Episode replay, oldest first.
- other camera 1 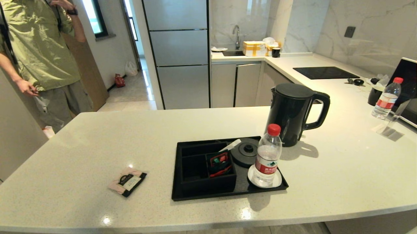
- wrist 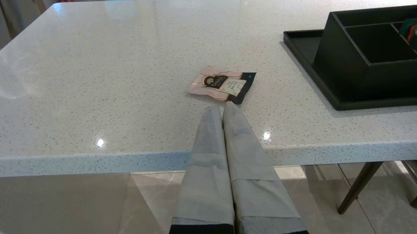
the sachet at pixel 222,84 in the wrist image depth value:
0.408 metres
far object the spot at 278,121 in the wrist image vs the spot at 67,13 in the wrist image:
the spot at 67,13 in the wrist image
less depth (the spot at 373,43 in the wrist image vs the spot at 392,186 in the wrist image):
the spot at 373,43 in the wrist image
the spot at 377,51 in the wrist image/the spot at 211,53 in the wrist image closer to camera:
the spot at 377,51 in the wrist image
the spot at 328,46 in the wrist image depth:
0.413 metres
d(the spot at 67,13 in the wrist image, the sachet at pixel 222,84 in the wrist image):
0.514 metres
